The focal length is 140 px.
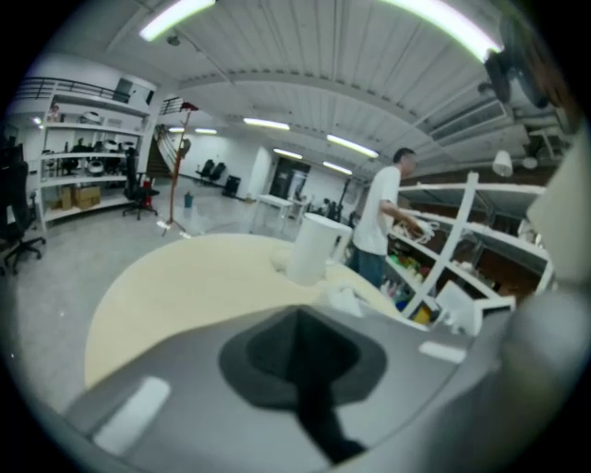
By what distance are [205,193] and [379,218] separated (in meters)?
4.819

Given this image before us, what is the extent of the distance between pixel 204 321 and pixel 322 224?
1.366 feet

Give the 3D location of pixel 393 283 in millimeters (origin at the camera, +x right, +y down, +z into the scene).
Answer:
(1473, 715, 1810)

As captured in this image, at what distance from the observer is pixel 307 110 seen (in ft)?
7.543

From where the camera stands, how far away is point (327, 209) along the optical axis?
4.242 meters

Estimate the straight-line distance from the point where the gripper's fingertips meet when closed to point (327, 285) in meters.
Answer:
0.478

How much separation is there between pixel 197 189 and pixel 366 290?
4791 millimetres

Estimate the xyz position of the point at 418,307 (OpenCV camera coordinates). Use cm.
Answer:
(136.0, 79.4, 115.5)

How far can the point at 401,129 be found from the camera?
5.830 feet

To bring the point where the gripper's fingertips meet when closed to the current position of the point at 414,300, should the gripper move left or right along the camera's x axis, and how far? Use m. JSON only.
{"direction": "right", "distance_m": 1.278}

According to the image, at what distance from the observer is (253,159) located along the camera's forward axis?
4119 mm

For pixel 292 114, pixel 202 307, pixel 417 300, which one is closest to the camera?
pixel 202 307

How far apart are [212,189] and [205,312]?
4.939 m

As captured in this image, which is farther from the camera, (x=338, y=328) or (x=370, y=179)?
(x=370, y=179)

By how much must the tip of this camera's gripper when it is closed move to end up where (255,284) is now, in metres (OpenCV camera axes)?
(-0.145, 0.102, 0.318)

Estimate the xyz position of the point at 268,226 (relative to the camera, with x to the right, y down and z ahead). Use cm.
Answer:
(-69.7, -23.3, 327.6)

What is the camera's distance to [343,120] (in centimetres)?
228.4

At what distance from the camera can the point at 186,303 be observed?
0.264 meters

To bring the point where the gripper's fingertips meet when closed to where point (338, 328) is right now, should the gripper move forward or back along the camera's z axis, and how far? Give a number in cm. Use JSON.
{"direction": "back", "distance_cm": 4.0}

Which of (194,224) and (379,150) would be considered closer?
(194,224)

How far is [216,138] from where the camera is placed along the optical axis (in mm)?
3840

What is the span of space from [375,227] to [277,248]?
2.746ft

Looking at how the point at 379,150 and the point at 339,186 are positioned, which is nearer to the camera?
the point at 379,150

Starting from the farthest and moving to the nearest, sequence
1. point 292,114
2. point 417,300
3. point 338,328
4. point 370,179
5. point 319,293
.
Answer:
point 370,179 > point 292,114 > point 417,300 > point 319,293 > point 338,328

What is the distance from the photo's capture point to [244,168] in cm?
422.0

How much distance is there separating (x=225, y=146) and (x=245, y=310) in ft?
17.797

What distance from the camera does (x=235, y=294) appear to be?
360 mm
